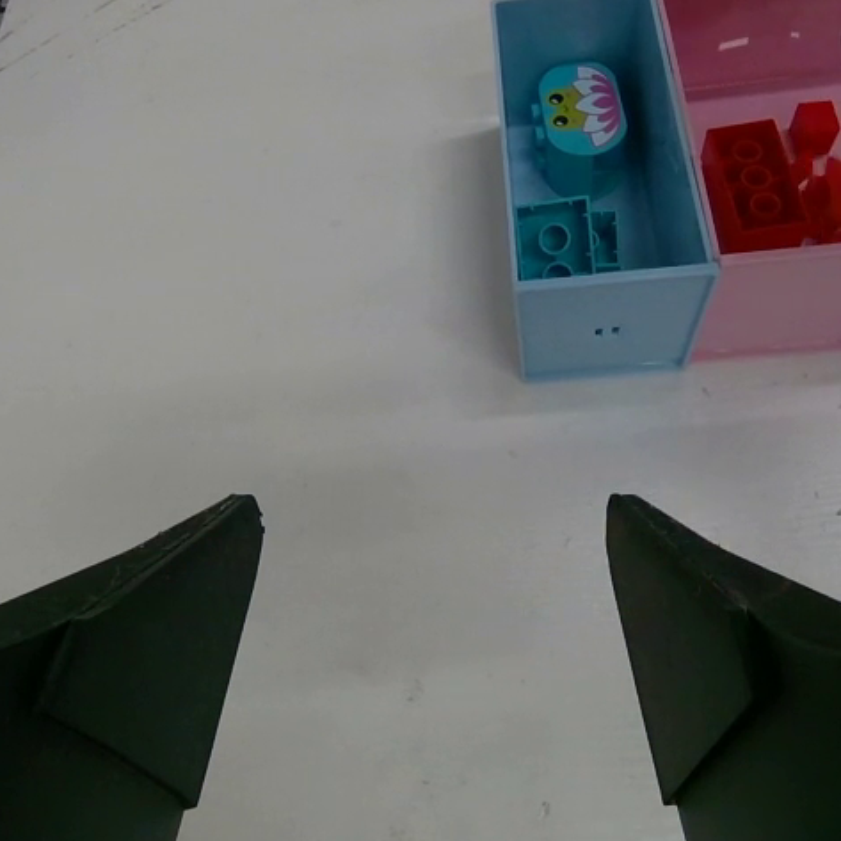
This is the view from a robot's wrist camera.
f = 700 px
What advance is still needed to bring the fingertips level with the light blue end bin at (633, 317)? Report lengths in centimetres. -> 12.9
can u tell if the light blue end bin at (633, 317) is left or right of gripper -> right
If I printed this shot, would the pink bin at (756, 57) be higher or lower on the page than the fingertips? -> higher
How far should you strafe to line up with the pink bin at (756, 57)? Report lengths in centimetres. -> right by 16.1
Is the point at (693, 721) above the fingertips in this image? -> no
